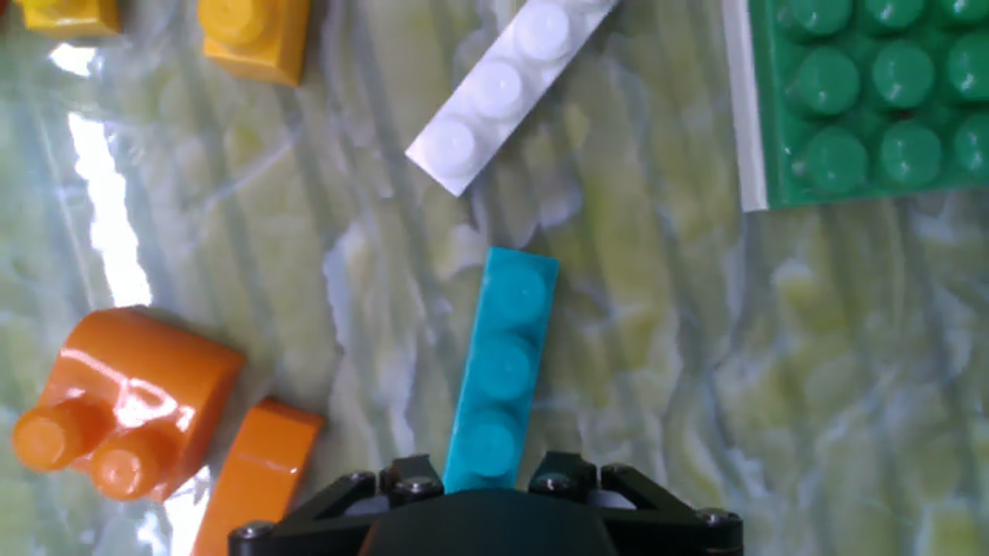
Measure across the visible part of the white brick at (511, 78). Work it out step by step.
True size ~ 3.0 cm
Endpoints: (484, 56), (537, 99)
Size in pixels = sqrt((537 - 484)**2 + (99 - 56)**2) = 68 px
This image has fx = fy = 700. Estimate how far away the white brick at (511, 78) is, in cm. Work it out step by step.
Distance from the camera = focal length * true size / size in pixels = 700 * 3.0 / 68 = 30.9 cm
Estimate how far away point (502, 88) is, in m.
0.299
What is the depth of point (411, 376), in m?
0.340
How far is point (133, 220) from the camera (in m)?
0.329
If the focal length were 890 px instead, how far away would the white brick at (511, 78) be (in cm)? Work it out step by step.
Distance from the camera = focal length * true size / size in pixels = 890 * 3.0 / 68 = 39.3 cm
